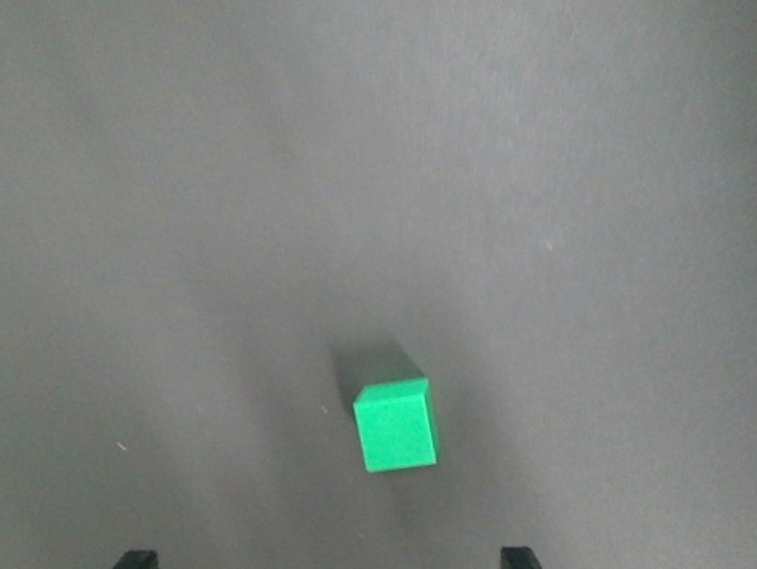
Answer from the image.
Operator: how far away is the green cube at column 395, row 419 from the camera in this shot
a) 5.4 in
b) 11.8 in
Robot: b)
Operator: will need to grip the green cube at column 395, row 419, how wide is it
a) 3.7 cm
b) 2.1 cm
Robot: a)
